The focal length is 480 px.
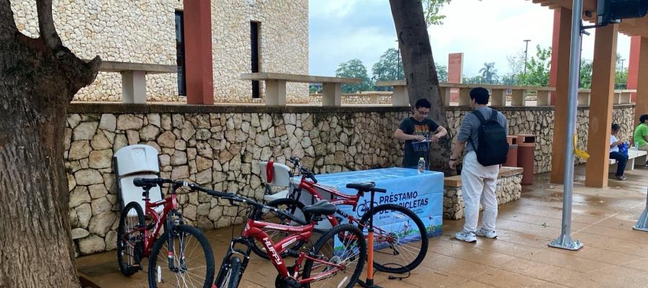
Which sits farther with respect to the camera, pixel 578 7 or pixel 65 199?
pixel 578 7

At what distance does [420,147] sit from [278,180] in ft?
7.64

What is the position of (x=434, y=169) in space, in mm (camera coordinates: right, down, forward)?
(1670, 386, 7289)

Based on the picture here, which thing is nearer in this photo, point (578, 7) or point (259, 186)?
point (578, 7)

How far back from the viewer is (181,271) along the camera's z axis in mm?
3574

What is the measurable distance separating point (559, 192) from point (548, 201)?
41.5 inches

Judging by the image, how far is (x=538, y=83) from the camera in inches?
1091

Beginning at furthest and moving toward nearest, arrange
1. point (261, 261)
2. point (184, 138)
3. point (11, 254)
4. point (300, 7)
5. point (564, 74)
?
1. point (300, 7)
2. point (564, 74)
3. point (184, 138)
4. point (261, 261)
5. point (11, 254)

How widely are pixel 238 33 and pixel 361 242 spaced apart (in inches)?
489

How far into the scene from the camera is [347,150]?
25.0 feet

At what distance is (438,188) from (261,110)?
8.22 feet

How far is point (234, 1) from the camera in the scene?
592 inches

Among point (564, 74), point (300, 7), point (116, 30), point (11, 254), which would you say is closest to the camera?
point (11, 254)

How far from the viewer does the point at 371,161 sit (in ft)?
26.3

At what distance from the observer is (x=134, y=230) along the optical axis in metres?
4.19

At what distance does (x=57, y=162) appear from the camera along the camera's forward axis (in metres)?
3.61

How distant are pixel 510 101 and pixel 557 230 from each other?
15.4 metres

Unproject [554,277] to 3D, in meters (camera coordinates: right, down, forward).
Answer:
(2.07, 1.20, 4.35)

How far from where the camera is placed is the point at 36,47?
3.39 meters

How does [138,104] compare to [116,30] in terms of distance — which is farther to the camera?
[116,30]

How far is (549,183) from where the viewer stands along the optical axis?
9.67m

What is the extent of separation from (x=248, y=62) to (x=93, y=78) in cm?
1206

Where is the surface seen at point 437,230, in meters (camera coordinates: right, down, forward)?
(1.33, 1.01, 5.66)
